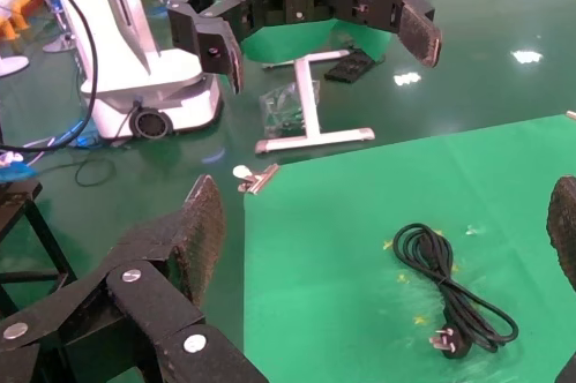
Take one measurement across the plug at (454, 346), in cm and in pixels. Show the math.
Actual size ≈ 3.5 cm
Endpoints: (438, 330), (464, 356)
Size in the image = sqrt((464 - 438)^2 + (356 - 330)^2) = 37 px
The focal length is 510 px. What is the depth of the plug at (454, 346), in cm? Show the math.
Distance = focal length * actual size / size in the image = 510 * 3.5 / 37 = 48.2 cm
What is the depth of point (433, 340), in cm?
51.5
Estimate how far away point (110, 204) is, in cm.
206.9
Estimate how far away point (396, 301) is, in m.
0.574
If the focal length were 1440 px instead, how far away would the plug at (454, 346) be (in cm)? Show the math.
Distance = focal length * actual size / size in the image = 1440 * 3.5 / 37 = 136.2 cm
